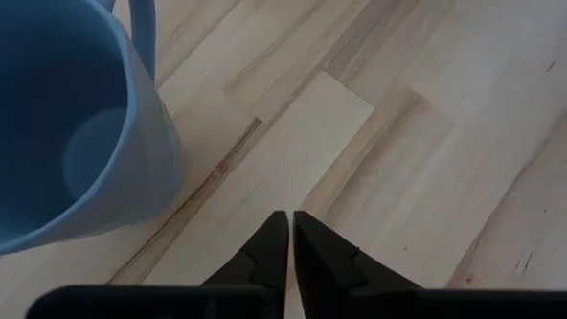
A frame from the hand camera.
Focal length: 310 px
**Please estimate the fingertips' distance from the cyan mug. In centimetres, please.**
13.9

